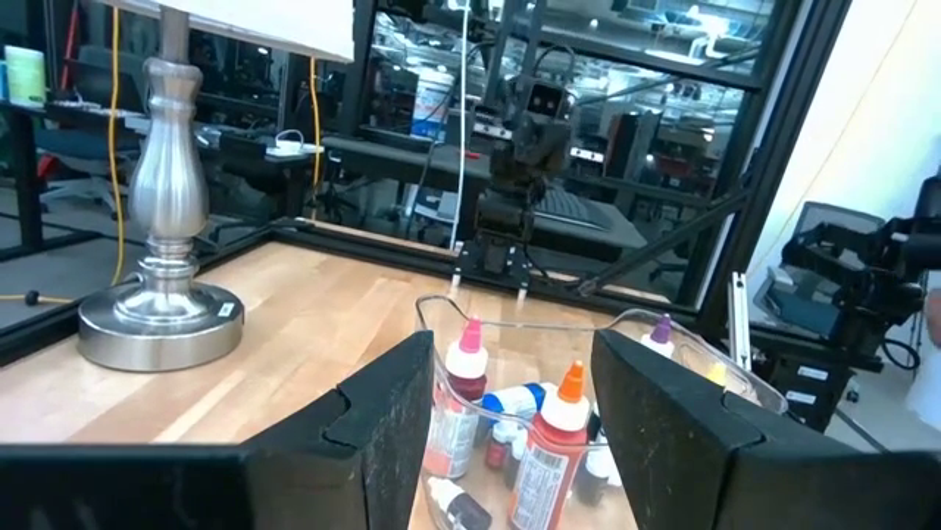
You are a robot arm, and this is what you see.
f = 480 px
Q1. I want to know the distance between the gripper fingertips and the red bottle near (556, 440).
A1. About 19.4 cm straight-line.

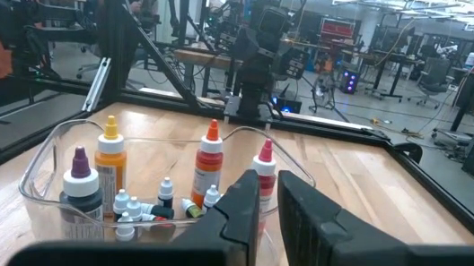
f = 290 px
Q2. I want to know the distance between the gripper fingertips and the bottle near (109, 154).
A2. About 25.5 cm straight-line.

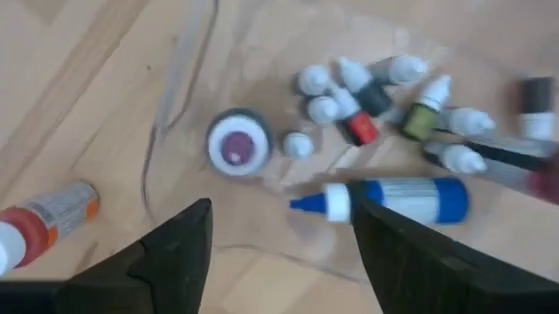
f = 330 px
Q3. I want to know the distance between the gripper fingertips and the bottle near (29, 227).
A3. About 15.4 cm straight-line.

